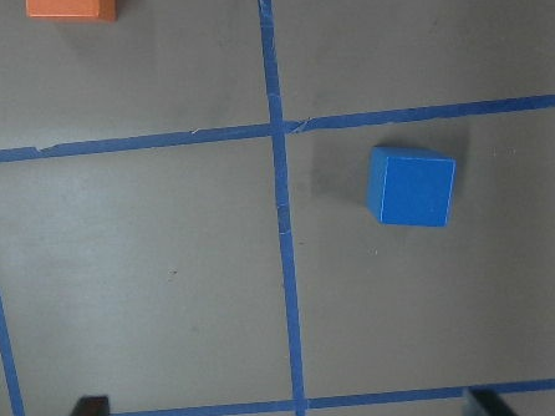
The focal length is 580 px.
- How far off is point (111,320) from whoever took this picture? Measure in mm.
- ~479 millimeters
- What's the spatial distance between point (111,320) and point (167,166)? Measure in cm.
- ~14.1 centimeters
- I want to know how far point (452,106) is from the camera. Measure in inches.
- ~17.6 inches
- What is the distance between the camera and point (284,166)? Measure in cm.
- ~45.3 centimeters
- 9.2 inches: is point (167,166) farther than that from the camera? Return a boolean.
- true
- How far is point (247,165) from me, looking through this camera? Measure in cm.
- ~45.2 centimeters
